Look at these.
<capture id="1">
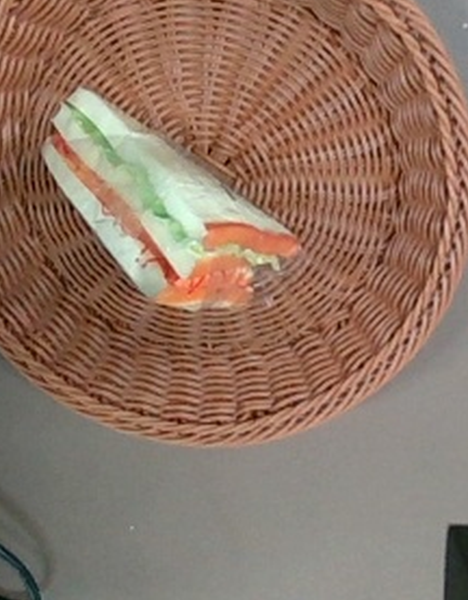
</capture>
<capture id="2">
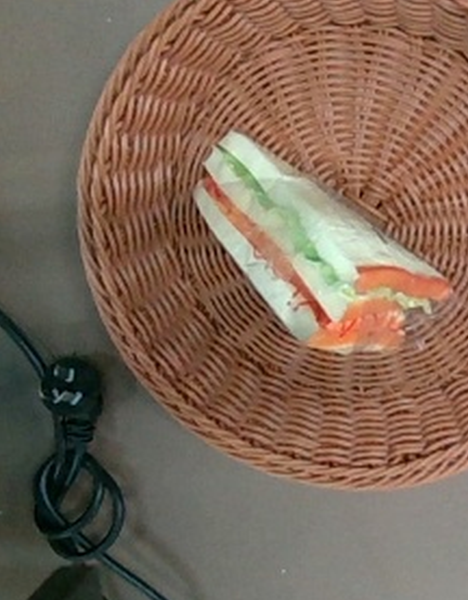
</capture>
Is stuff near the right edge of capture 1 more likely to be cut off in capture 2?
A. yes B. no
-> A.
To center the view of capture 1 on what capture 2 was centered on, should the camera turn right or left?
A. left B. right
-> A.
